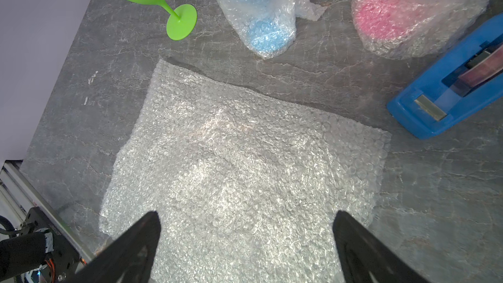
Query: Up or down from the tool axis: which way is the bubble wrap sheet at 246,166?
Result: down
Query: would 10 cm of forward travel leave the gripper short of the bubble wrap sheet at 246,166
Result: Yes.
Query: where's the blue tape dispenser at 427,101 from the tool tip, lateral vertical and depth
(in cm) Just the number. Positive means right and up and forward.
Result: 17.2, 2.1, 10.3
